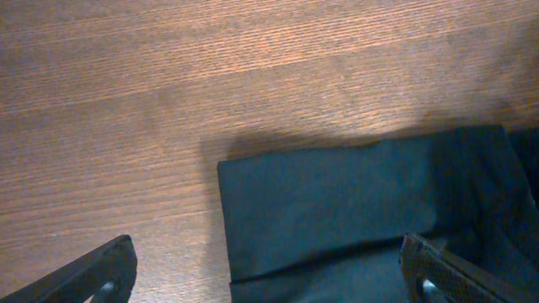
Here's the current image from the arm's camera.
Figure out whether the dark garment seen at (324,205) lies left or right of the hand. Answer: I'd say right.
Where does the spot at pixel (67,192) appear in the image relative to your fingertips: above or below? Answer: In the image, the spot at pixel (67,192) is above the fingertips.
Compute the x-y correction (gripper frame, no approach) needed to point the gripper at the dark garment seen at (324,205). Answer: Shift 4.3 centimetres right and 6.0 centimetres down.
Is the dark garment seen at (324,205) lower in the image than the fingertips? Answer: No.
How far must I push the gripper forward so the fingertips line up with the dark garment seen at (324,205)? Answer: About 10.4 centimetres, forward only.
